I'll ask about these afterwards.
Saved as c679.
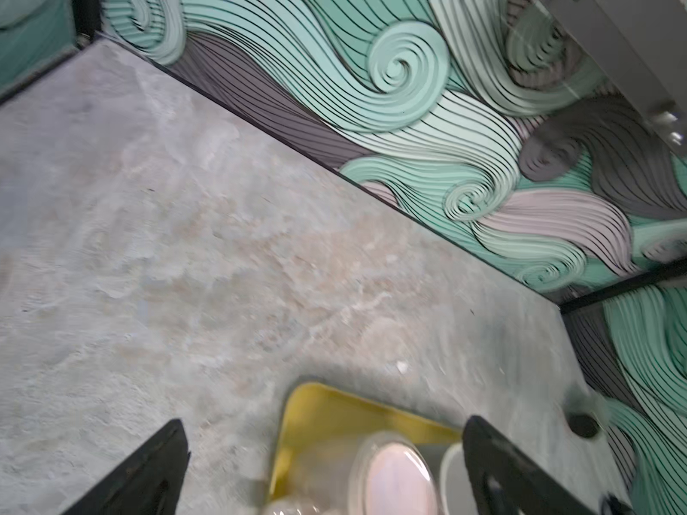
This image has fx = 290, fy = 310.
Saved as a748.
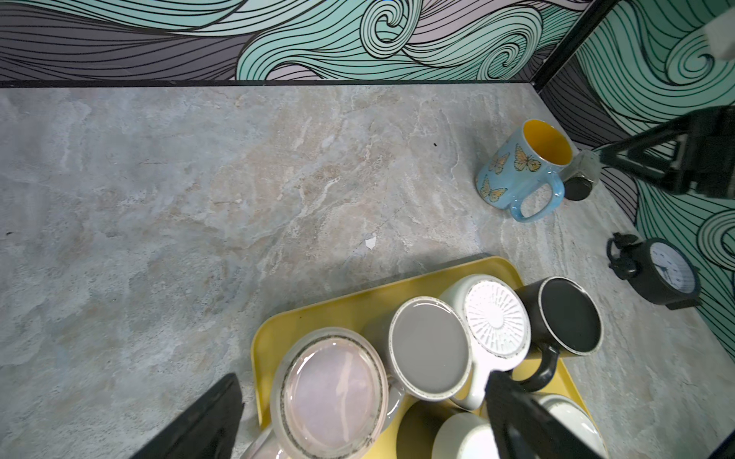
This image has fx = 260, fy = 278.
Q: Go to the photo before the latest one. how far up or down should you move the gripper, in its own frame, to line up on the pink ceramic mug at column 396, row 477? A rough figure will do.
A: 15 cm down
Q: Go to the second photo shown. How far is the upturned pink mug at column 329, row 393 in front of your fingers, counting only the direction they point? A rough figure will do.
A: 6 cm
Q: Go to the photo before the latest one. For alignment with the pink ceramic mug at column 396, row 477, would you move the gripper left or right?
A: Right
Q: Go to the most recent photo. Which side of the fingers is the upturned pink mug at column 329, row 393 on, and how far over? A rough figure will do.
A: 2 cm to the left
